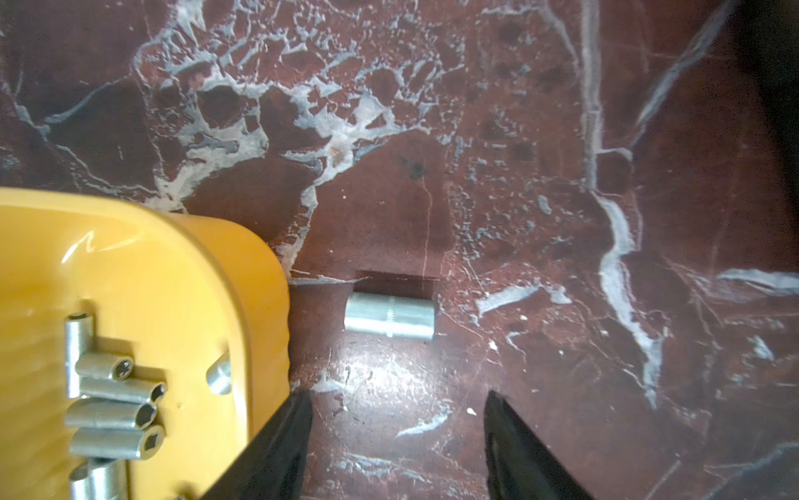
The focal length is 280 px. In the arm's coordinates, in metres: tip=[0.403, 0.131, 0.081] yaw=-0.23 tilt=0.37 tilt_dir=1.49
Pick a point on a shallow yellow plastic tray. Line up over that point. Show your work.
Shallow yellow plastic tray: at (152, 268)
Spot straight below the gripper: (400, 342)
Gap right in the picture ≈ -0.148 m
Gap up in the picture ≈ 0.029 m
Picture right, in the arm's axes = (cos(yaw), sin(yaw)) = (cos(-0.23), sin(-0.23)) = (0.974, -0.228)
Picture up, in the arm's axes = (-sin(yaw), cos(yaw)) = (0.228, 0.974)
Move = gap right × picture right + gap up × picture up = -0.148 × (0.974, -0.228) + 0.029 × (0.228, 0.974) = (-0.138, 0.062) m
New position = tip + move = (0.403, 0.131) + (-0.138, 0.062) = (0.265, 0.193) m
Length of the move = √((-0.138)² + 0.062²) = 0.151 m
Lined up before moving (within 0.02 m)? 0.151 ≥ 0.02, so no
